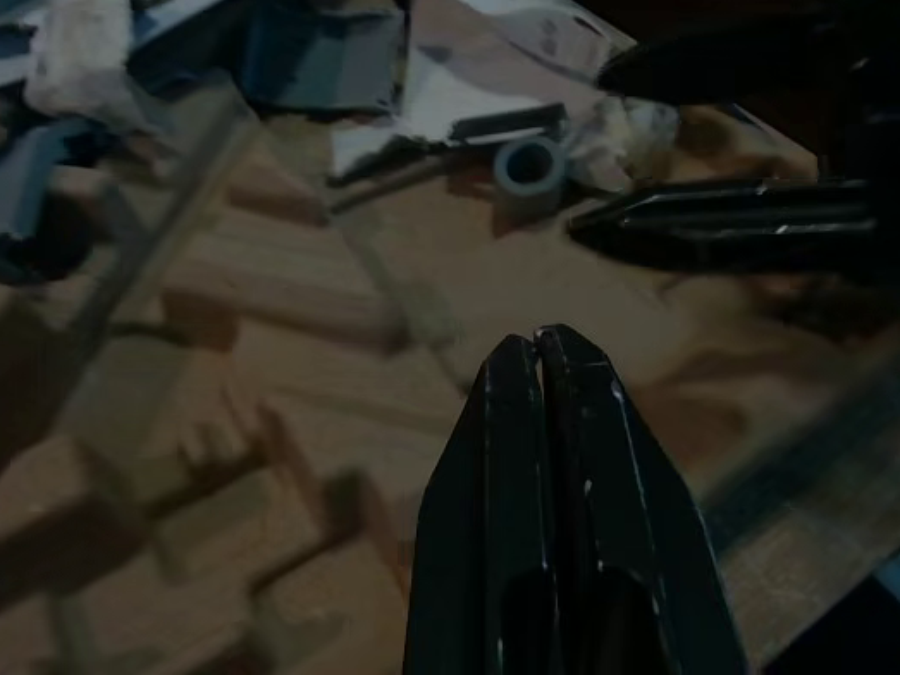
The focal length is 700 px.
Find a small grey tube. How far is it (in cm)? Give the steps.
Location: (530, 166)
Endpoints: (530, 138), (530, 219)
Size in pixels = 219 - 138 = 81 px
Actual size ≈ 3.2 cm
Depth = focal length * actual size / size in pixels = 700 * 3.2 / 81 = 27.7 cm
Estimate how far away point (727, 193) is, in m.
0.183
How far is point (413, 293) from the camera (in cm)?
25.5
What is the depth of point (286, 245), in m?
0.239
